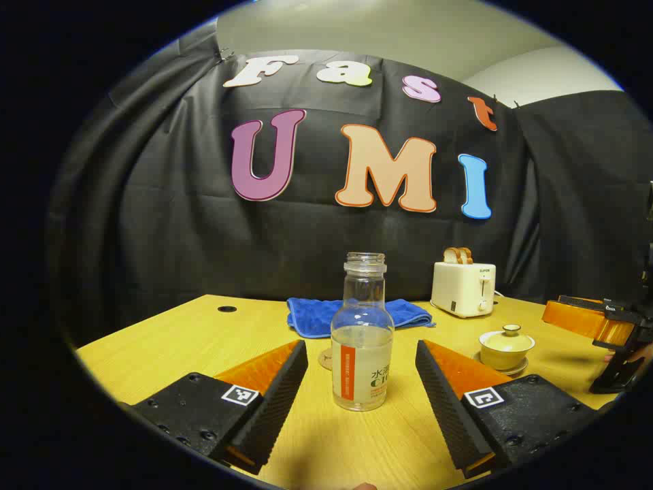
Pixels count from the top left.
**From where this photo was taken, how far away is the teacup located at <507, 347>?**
about 17.4 centimeters

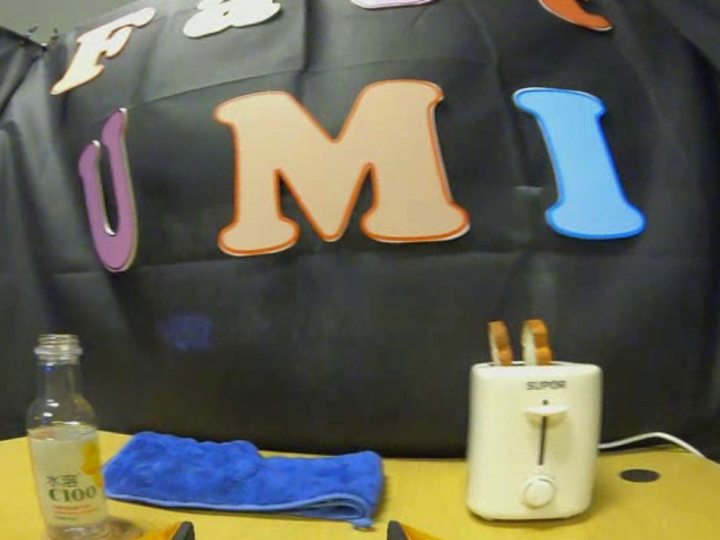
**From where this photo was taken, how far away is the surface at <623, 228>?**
about 58.0 centimeters

